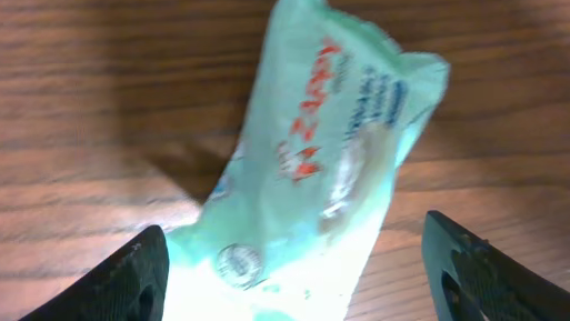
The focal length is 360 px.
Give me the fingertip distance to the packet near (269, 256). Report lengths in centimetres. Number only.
1.6
